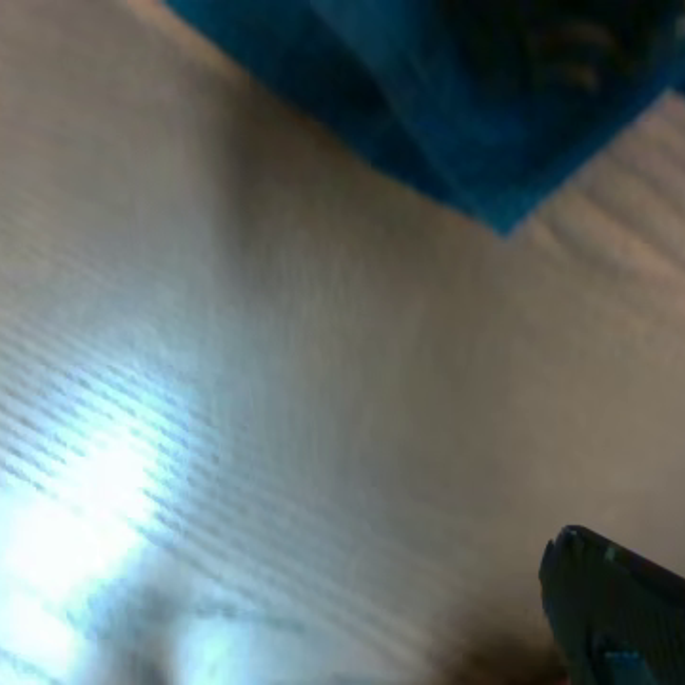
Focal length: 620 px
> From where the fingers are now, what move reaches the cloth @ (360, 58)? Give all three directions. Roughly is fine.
Right 36 mm; up 67 mm; forward 158 mm
